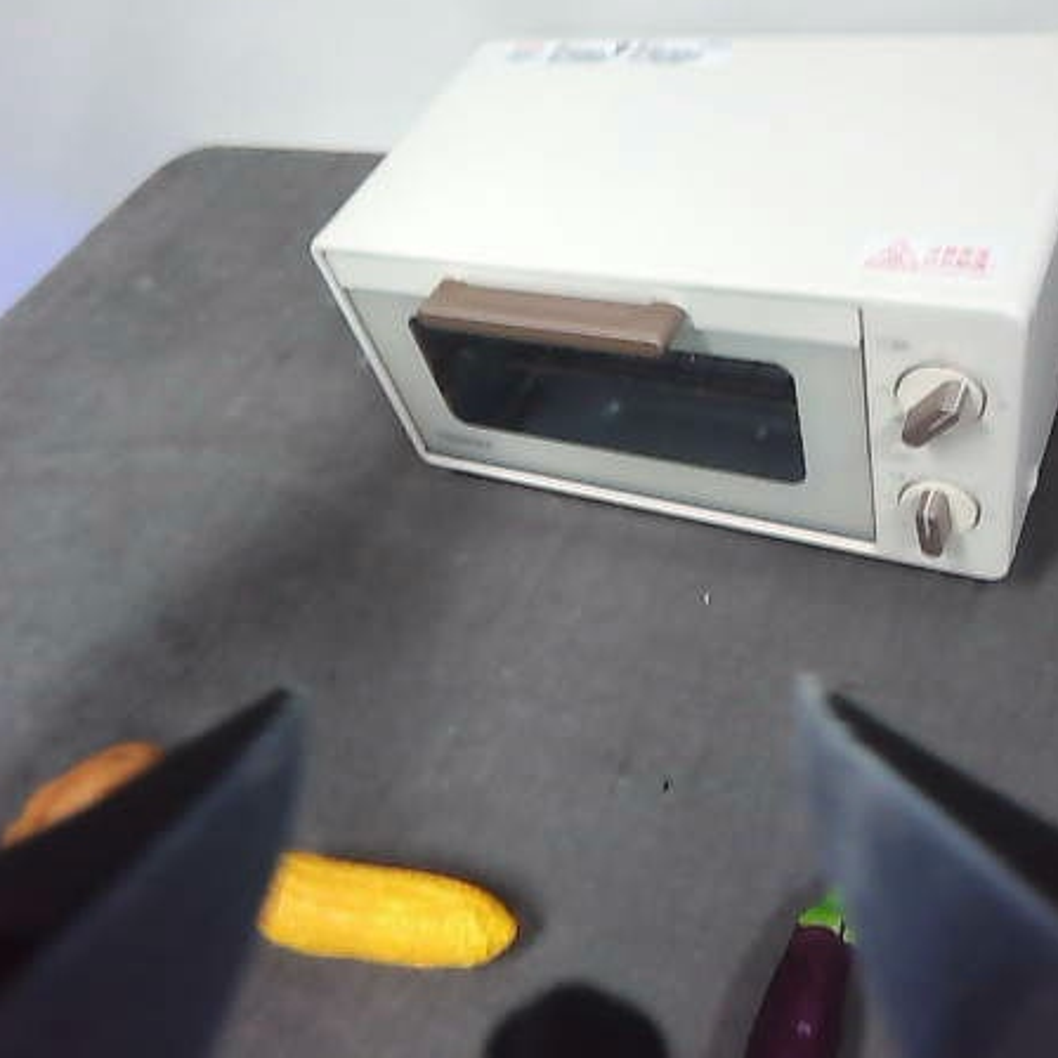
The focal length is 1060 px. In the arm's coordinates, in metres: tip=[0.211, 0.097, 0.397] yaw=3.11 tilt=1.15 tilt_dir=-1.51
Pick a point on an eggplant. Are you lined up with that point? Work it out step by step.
Eggplant: at (808, 997)
Where the gripper would land if lowered vertically: below the image
Error right in the image ~ 0.034 m
Error up in the image ~ 0.095 m
Image right, in the arm's axes = (cos(yaw), sin(yaw)) = (cos(3.11), sin(3.11)) = (-1.000, 0.032)
Image up, in the arm's axes = (-sin(yaw), cos(yaw)) = (-0.032, -1.000)
Move = error right * image right + error up * image up = 0.034 * (-1.000, 0.032) + 0.095 * (-0.032, -1.000) = (-0.037, -0.094) m
Goal = tip + move = (0.211, 0.097) + (-0.037, -0.094) = (0.174, 0.003) m
Length of the move = sqrt((-0.037)**2 + (-0.094)**2) = 0.101 m
Lined up (within 0.02 m)? 0.101 >= 0.02, so no
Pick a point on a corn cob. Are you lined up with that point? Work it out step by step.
Corn cob: at (383, 912)
Where the gripper would land if lowered vertically: below the image
Error right in the image ~ -0.151 m
Error up in the image ~ 0.143 m
Image right, in the arm's axes = (cos(yaw), sin(yaw)) = (cos(3.11), sin(3.11)) = (-1.000, 0.032)
Image up, in the arm's axes = (-sin(yaw), cos(yaw)) = (-0.032, -1.000)
Move = error right * image right + error up * image up = -0.151 * (-1.000, 0.032) + 0.143 * (-0.032, -1.000) = (0.146, -0.148) m
Goal = tip + move = (0.211, 0.097) + (0.146, -0.148) = (0.357, -0.051) m
Length of the move = sqrt(0.146**2 + (-0.148)**2) = 0.208 m
Lined up (within 0.02 m)? 0.208 >= 0.02, so no
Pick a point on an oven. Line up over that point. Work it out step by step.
Oven: at (733, 298)
Where the gripper would land if lowered vertically: below the image
Error right in the image ~ 0.042 m
Error up in the image ~ 0.321 m
Image right, in the arm's axes = (cos(yaw), sin(yaw)) = (cos(3.11), sin(3.11)) = (-1.000, 0.032)
Image up, in the arm's axes = (-sin(yaw), cos(yaw)) = (-0.032, -1.000)
Move = error right * image right + error up * image up = 0.042 * (-1.000, 0.032) + 0.321 * (-0.032, -1.000) = (-0.052, -0.320) m
Goal = tip + move = (0.211, 0.097) + (-0.052, -0.320) = (0.159, -0.223) m
Length of the move = sqrt((-0.052)**2 + (-0.320)**2) = 0.324 m
Already lined up (within 0.02 m)? 0.324 >= 0.02, so no
